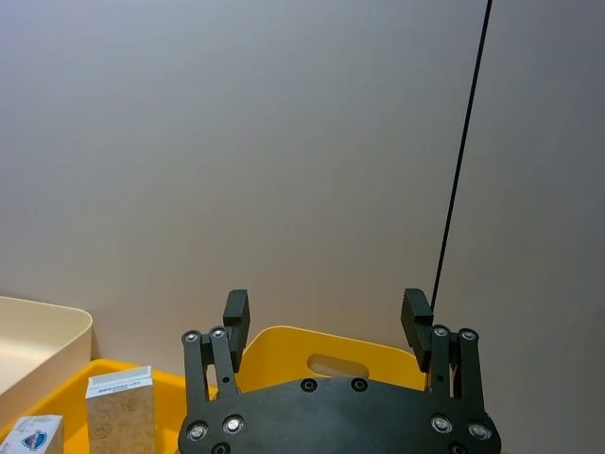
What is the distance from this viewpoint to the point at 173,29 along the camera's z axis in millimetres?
417

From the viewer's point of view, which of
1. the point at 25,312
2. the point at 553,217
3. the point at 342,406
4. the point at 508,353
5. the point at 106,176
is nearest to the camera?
the point at 342,406

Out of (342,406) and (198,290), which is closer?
(342,406)

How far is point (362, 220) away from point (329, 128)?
0.110 m

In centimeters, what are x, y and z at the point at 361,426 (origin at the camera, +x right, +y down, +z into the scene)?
(1.7, 5.8, 10.7)

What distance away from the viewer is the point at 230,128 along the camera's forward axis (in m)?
0.432

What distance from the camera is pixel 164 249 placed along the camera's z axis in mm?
492

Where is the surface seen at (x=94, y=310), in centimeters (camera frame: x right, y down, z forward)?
(-31.0, 12.4, 54.4)

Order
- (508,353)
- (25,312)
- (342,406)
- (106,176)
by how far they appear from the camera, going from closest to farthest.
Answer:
(342,406), (508,353), (106,176), (25,312)

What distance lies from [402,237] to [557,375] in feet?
0.780

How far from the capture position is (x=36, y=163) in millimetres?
500

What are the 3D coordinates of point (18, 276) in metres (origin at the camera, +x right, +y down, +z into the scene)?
(-0.434, 0.076, 0.558)

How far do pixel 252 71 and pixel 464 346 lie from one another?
0.365 meters

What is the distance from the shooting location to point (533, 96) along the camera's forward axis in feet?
1.175

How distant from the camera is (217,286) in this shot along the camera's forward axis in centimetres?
48.8

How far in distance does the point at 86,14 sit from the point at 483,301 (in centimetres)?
57.0

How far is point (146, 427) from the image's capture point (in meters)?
0.384

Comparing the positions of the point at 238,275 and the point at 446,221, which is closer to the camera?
the point at 446,221

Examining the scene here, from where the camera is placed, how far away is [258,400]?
0.381 feet

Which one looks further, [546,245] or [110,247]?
[110,247]

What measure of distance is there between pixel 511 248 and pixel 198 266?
1.230 ft

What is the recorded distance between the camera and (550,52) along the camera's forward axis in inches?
13.63

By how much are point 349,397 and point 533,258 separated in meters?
0.364
